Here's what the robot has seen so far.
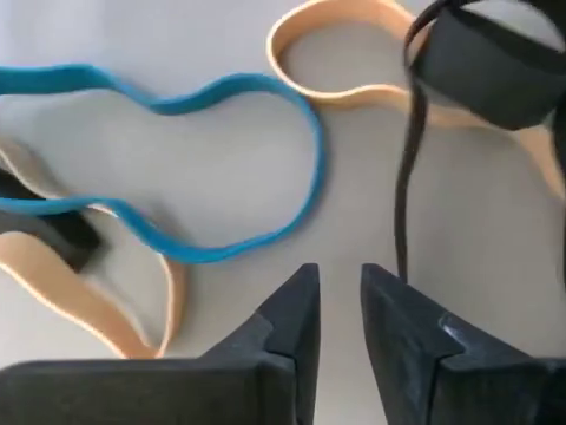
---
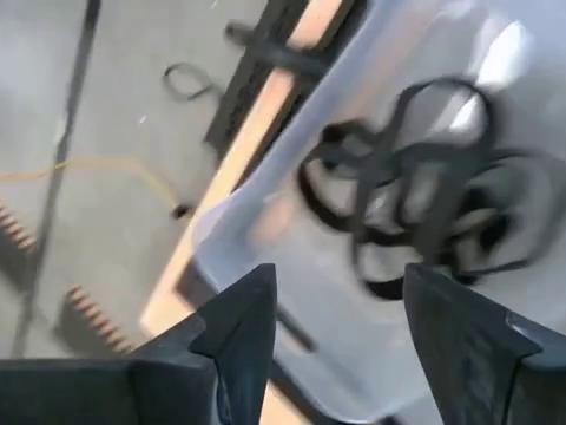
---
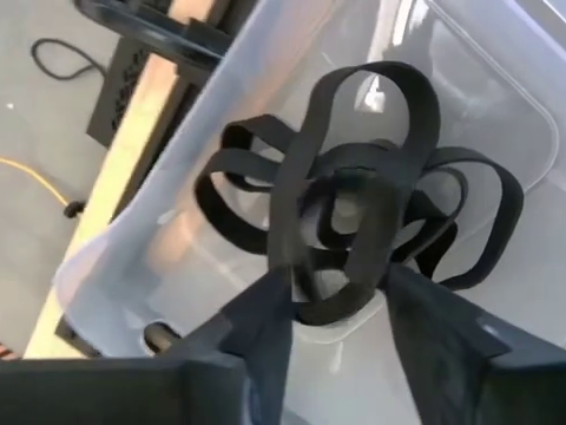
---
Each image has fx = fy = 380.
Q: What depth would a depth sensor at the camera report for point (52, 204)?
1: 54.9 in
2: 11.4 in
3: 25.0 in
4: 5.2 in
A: 1
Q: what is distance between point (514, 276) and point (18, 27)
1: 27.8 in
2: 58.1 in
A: 2
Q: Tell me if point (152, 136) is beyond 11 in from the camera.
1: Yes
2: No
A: 2
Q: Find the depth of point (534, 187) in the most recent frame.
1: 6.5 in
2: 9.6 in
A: 1
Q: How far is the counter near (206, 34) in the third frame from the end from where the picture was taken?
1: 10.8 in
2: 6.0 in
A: 2
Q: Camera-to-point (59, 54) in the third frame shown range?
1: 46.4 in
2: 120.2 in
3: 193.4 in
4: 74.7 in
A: 1
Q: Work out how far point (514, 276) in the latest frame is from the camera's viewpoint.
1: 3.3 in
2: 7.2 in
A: 2
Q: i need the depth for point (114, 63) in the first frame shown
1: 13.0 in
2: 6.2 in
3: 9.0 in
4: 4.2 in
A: 2
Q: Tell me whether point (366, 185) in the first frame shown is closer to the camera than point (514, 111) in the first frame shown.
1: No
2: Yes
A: 1
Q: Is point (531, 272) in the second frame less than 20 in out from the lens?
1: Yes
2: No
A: 1
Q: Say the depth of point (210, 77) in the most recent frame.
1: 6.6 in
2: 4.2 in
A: 1
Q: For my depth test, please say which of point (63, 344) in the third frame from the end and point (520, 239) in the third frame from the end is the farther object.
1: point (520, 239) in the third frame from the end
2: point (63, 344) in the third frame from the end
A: 2
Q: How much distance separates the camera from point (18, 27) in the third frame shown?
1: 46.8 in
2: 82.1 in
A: 1
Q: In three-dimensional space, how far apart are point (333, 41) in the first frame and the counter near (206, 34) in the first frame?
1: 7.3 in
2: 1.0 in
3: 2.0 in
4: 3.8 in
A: 3
